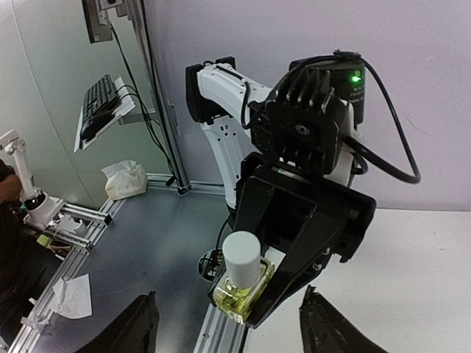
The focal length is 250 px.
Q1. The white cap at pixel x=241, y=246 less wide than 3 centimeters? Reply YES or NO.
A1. YES

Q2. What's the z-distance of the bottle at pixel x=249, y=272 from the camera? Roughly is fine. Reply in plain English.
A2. Somewhere near 10 centimeters.

